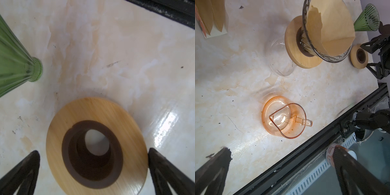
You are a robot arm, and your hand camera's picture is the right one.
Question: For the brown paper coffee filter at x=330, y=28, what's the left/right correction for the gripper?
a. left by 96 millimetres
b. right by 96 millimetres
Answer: b. right by 96 millimetres

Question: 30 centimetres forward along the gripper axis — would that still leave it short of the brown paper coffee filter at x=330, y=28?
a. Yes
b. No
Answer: b. No

